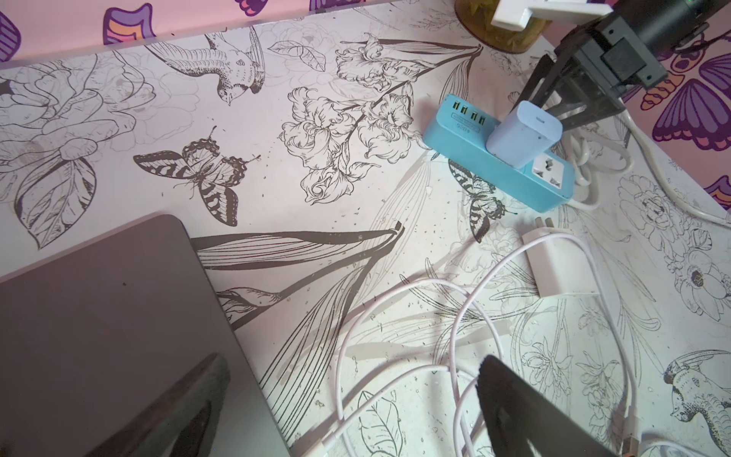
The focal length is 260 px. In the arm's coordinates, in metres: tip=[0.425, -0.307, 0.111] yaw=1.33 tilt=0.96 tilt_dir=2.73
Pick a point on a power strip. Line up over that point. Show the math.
Power strip: at (460, 129)
Going straight down, the gripper lands at: (322, 366)
Gap right in the picture ≈ 0.126 m
Gap up in the picture ≈ 0.200 m
Picture right, in the arm's axes = (cos(yaw), sin(yaw)) = (cos(1.33), sin(1.33)) = (0.238, 0.971)
Picture up, in the arm's axes = (-sin(yaw), cos(yaw)) = (-0.971, 0.238)
Move = gap right × picture right + gap up × picture up = 0.126 × (0.238, 0.971) + 0.200 × (-0.971, 0.238) = (-0.164, 0.170) m
New position = tip + move = (0.425, -0.307) + (-0.164, 0.170) = (0.261, -0.137) m
Distance to move = √((-0.164)² + 0.170²) = 0.236 m
Already lined up (within 0.02 m)? 0.236 ≥ 0.02, so no
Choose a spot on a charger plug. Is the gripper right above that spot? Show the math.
Charger plug: at (557, 259)
Going straight down, the gripper lands at: (322, 366)
Gap right in the picture ≈ 0.207 m
Gap up in the picture ≈ 0.079 m
Picture right, in the arm's axes = (cos(yaw), sin(yaw)) = (cos(1.33), sin(1.33)) = (0.238, 0.971)
Picture up, in the arm's axes = (-sin(yaw), cos(yaw)) = (-0.971, 0.238)
Move = gap right × picture right + gap up × picture up = 0.207 × (0.238, 0.971) + 0.079 × (-0.971, 0.238) = (-0.027, 0.220) m
New position = tip + move = (0.425, -0.307) + (-0.027, 0.220) = (0.398, -0.087) m
Distance to move = √((-0.027)² + 0.220²) = 0.222 m
Lined up (within 0.02 m)? 0.222 ≥ 0.02, so no
